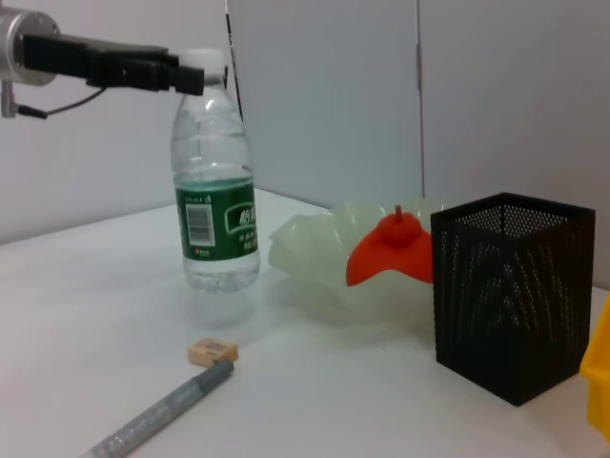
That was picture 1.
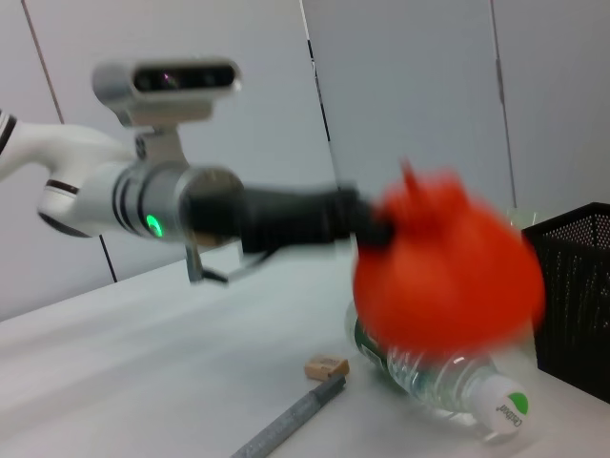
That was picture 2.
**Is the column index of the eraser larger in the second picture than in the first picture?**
yes

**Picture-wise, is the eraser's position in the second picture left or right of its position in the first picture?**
right

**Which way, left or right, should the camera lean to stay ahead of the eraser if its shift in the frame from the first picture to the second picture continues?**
right

